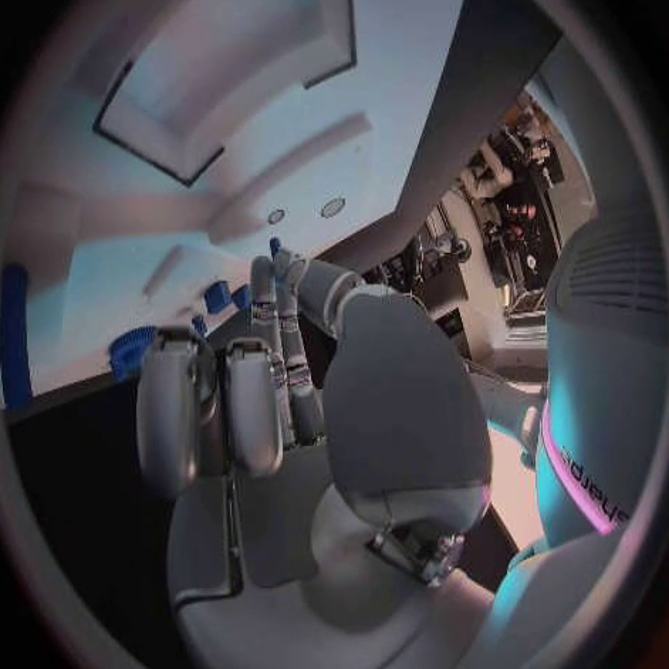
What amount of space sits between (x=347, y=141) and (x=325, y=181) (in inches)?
1.12

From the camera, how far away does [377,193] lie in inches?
6.71

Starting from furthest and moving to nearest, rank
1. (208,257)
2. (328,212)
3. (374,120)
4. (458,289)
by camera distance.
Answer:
1. (458,289)
2. (328,212)
3. (208,257)
4. (374,120)

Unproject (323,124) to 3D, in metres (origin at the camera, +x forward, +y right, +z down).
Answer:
(0.072, -0.005, -0.083)

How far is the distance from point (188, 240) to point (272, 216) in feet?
0.19

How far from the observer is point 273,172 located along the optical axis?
3.34 inches

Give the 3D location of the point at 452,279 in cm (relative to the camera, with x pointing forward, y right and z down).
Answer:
(132.2, 93.3, -34.7)

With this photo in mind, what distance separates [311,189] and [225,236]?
0.209ft

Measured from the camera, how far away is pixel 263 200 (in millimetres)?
100

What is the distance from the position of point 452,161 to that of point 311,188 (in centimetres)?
18.4

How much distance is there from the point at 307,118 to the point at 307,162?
0.03 meters

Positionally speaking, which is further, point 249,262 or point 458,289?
point 458,289

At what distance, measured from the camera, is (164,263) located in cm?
8.9

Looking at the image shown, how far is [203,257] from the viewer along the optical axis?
112mm

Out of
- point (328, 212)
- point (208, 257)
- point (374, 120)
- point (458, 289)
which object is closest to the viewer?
point (374, 120)

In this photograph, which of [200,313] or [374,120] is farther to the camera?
[200,313]

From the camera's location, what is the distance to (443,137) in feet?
0.38

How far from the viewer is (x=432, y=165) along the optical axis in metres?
0.16

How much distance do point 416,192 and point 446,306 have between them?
54.73 inches

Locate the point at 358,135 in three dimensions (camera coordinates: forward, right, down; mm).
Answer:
(90, 15, -95)

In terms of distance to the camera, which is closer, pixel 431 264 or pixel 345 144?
pixel 345 144

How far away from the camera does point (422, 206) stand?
274mm

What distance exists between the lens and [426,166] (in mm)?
158
